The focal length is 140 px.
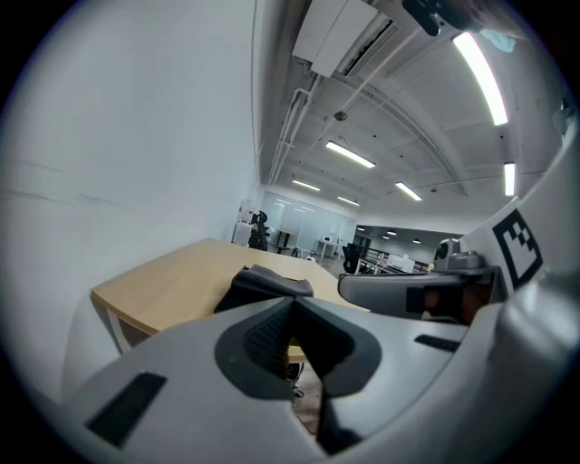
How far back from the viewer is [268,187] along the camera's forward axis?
4.848 meters

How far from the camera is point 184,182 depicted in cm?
57.4

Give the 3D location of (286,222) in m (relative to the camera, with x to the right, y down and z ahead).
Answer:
(-0.160, -0.329, 4.860)

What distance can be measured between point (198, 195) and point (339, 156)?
406.1 centimetres

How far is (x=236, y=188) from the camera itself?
1.776 meters

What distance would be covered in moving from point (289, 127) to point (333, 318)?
2773mm

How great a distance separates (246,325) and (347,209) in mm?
5520

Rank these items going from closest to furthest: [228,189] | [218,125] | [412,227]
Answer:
[218,125] < [228,189] < [412,227]

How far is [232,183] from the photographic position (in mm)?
1481

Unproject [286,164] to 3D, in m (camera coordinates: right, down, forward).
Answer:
(-0.168, -2.530, 4.829)

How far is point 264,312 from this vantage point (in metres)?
0.079

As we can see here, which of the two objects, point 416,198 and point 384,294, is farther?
point 416,198

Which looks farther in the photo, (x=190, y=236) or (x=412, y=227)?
(x=412, y=227)

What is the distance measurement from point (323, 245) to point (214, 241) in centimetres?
434.5

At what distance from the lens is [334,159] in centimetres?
384.7

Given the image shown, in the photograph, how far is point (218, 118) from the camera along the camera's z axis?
64.5 cm

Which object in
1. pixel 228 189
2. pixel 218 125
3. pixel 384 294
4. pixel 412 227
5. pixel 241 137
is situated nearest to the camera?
pixel 384 294

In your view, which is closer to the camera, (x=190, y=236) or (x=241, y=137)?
(x=190, y=236)

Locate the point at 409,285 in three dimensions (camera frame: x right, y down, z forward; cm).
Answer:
(9.6, 4.4, 8.7)

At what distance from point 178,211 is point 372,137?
12.439 ft

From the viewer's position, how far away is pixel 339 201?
5022 millimetres

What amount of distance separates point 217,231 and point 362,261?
301.1 centimetres

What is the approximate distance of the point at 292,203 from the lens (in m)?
4.883
